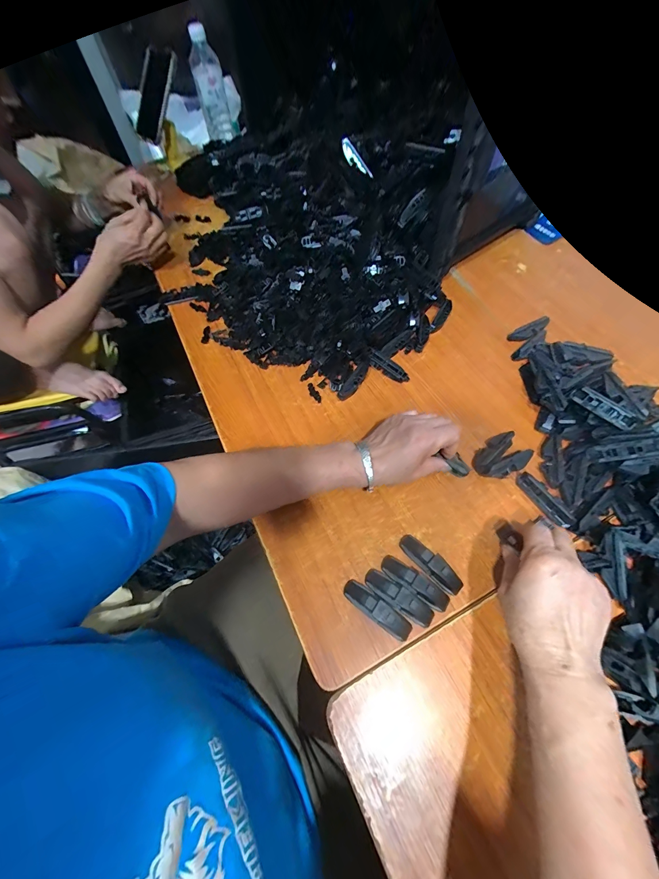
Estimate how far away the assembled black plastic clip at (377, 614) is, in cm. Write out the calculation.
Edges: (345, 585), (409, 636)
Actual span ≈ 8.5 cm
Span in pixels = √((409 − 345)² + (636 − 585)²) = 82 px
Focal length ≈ 320 px
Depth = focal length × actual span / span in pixels = 320 × 8.5 / 82 = 33.2 cm
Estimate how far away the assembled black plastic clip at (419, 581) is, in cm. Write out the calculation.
Edges: (384, 559), (447, 607)
Actual span ≈ 8.5 cm
Span in pixels = √((447 − 384)² + (607 − 559)²) = 79 px
Depth = focal length × actual span / span in pixels = 320 × 8.5 / 79 = 34.4 cm
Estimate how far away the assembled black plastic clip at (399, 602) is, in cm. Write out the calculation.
Edges: (367, 574), (431, 621)
Actual span ≈ 8.5 cm
Span in pixels = √((431 − 367)² + (621 − 574)²) = 79 px
Depth = focal length × actual span / span in pixels = 320 × 8.5 / 79 = 34.4 cm
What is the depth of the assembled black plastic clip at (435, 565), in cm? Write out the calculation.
Edges: (402, 537), (461, 590)
Actual span ≈ 8.7 cm
Span in pixels = √((461 − 402)² + (590 − 537)²) = 79 px
Depth = focal length × actual span / span in pixels = 320 × 8.7 / 79 = 35.2 cm
